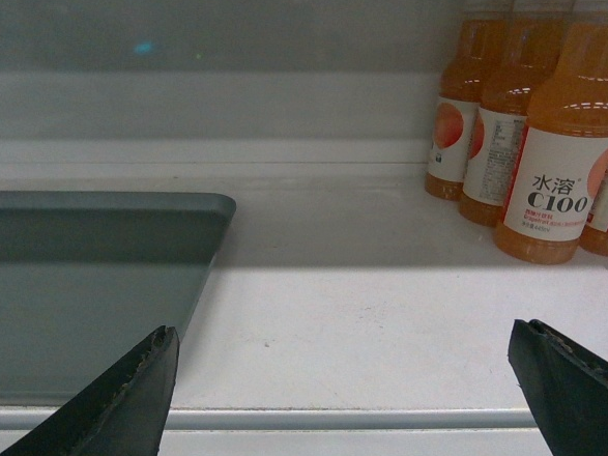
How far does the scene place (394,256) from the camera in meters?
0.360

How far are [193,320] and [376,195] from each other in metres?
0.276

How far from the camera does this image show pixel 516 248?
0.353 meters

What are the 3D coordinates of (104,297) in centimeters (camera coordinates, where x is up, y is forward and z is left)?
(-5.1, 29.9, 14.5)

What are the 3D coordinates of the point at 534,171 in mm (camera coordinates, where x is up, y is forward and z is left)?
(44, 324, -180)

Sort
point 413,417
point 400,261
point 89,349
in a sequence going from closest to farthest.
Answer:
point 413,417 < point 89,349 < point 400,261

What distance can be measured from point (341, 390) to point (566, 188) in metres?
0.232

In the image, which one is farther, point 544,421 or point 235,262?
point 235,262

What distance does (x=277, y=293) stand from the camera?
309 mm

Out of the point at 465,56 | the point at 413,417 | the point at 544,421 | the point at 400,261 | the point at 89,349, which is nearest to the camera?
the point at 544,421

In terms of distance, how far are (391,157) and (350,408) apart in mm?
376

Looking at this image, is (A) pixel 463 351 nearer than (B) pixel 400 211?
Yes

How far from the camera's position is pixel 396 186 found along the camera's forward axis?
1.662 feet

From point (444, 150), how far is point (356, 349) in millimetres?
277

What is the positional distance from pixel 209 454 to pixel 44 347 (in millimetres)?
128

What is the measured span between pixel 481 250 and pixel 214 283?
0.764 ft

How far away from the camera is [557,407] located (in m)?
0.084

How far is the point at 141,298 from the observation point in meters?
0.297

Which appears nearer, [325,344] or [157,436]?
[157,436]

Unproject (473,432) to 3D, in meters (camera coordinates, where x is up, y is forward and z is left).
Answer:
(-0.106, 0.209, -0.087)

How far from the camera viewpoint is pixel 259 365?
0.801 ft

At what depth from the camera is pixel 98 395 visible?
7.2cm

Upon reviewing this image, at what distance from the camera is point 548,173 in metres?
0.317
